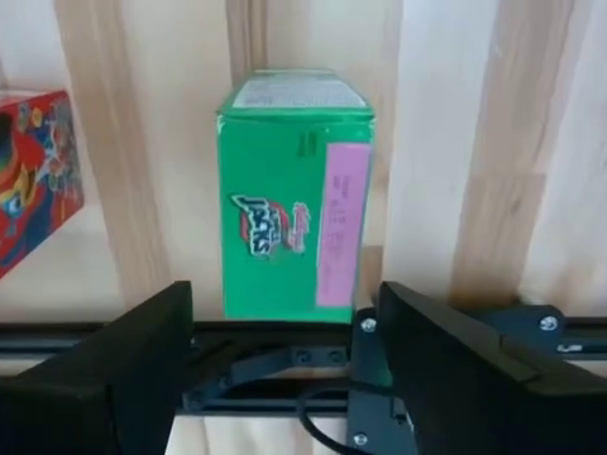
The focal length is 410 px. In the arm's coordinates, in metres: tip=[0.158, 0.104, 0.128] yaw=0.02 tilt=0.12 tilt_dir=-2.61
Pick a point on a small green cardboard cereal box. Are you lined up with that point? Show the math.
Small green cardboard cereal box: pixel (292, 190)
Where the gripper would land: (291, 261)
Error right in the picture ≈ -0.001 m
Error up in the picture ≈ 0.024 m
Picture right, in the arm's axes = (cos(yaw), sin(yaw)) = (cos(0.02), sin(0.02)) = (1.000, 0.020)
Picture up, in the arm's axes = (-sin(yaw), cos(yaw)) = (-0.020, 1.000)
Move = error right * picture right + error up * picture up = -0.001 * (1.000, 0.020) + 0.024 * (-0.020, 1.000) = (-0.001, 0.024) m
Target = tip + move = (0.158, 0.104) + (-0.001, 0.024) = (0.157, 0.128) m
Distance to move = sqrt((-0.001)^2 + 0.024^2) = 0.024 m
Lined up (within 0.02 m)? 0.024 >= 0.02, so no
